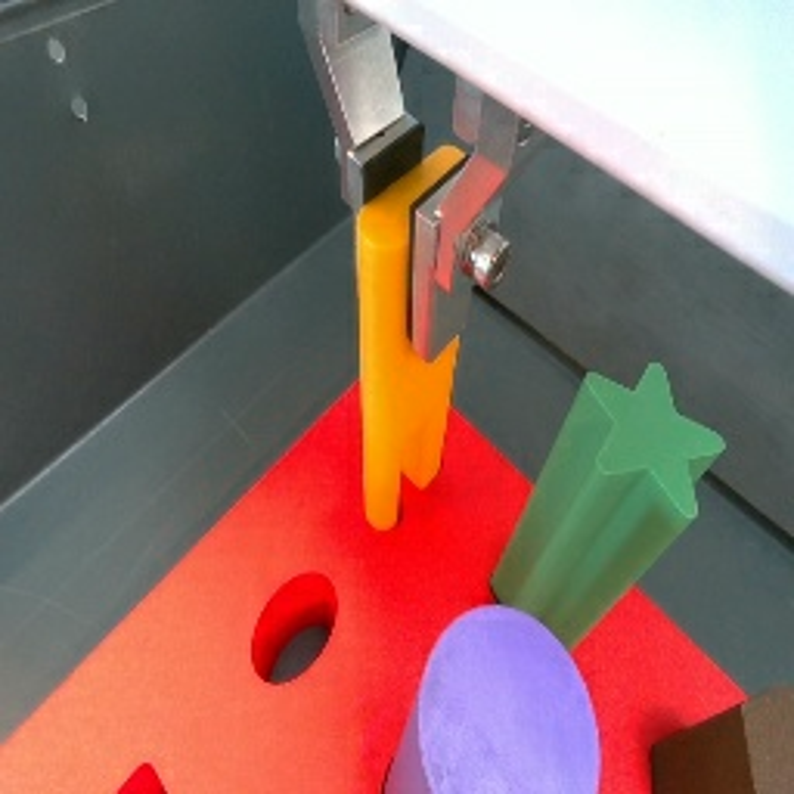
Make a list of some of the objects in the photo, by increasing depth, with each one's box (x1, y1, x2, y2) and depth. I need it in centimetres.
- purple cylinder: [385, 605, 599, 794], 8.9 cm
- green star-shaped block: [493, 363, 726, 648], 11.5 cm
- red board with holes: [0, 391, 741, 794], 17.4 cm

